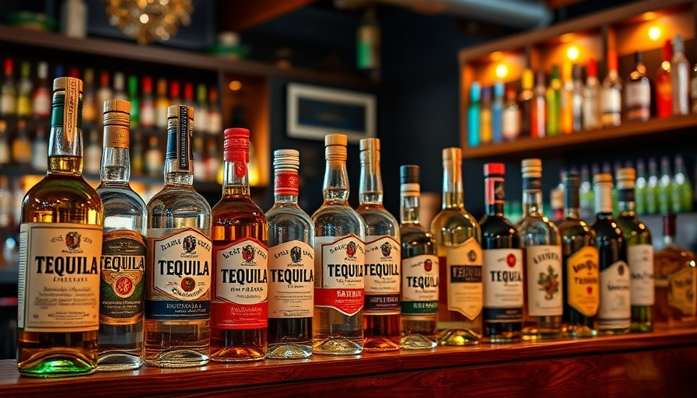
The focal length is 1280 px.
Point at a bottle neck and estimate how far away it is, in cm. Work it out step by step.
Position in the image: (66, 132)
Opposite edges: (64, 172), (68, 85)
Span in the image = √((68 − 64)² + (172 − 85)²) = 87 px
Real span ≈ 9.7 cm
Distance = focal length × real span ÷ span in the image = 1280 × 9.7 ÷ 87 = 142.7 cm
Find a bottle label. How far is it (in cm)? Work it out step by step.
Position in the image: (59, 277)
Opposite edges: (57, 332), (61, 223)
Span in the image = √((61 − 57)² + (332 − 223)²) = 109 px
Real span ≈ 11.8 cm
Distance = focal length × real span ÷ span in the image = 1280 × 11.8 ÷ 109 = 138.6 cm
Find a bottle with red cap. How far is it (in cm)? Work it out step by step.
Position in the image: (239, 261)
Opposite edges: (236, 128), (239, 359)
Span in the image = √((239 − 236)² + (359 − 128)²) = 231 px
Real span ≈ 27.6 cm
Distance = focal length × real span ÷ span in the image = 1280 × 27.6 ÷ 231 = 152.9 cm
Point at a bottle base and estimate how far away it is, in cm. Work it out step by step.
Position in the image: (56, 366)
Opposite edges: (17, 367), (96, 366)
Span in the image = √((96 − 17)² + (367 − 366)²) = 79 px
Real span ≈ 8.5 cm
Distance = focal length × real span ÷ span in the image = 1280 × 8.5 ÷ 79 = 137.7 cm
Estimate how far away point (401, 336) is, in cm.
171.7
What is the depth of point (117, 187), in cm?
149.0
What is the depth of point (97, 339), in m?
1.42
